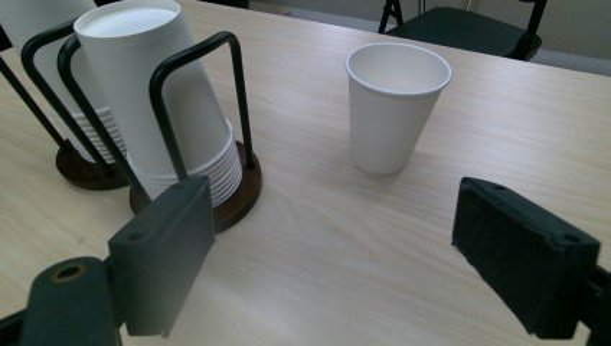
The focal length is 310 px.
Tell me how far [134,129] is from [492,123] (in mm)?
325

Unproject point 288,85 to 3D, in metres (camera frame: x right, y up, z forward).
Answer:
(-0.019, 0.105, 0.379)

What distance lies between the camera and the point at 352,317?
0.192 m

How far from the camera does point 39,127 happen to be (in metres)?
0.335

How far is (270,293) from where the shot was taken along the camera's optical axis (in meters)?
0.204

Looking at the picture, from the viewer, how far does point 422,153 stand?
0.292m

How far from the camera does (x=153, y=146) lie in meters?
0.190

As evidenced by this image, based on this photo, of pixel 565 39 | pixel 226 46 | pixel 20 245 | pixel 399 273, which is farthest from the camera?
pixel 565 39

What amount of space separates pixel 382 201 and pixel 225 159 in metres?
0.128

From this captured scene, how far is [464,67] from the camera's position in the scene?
0.400 metres

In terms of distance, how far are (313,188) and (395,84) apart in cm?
11.3

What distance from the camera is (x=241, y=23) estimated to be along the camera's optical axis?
0.512 m

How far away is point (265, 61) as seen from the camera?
42.1 cm

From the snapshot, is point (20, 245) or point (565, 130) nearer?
point (20, 245)

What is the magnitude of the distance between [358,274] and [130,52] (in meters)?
0.186

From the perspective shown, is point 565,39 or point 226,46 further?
point 565,39

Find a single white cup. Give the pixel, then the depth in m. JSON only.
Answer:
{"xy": [395, 104], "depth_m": 0.209}

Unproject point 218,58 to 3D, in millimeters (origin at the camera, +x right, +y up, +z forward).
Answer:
(-120, 158, 431)
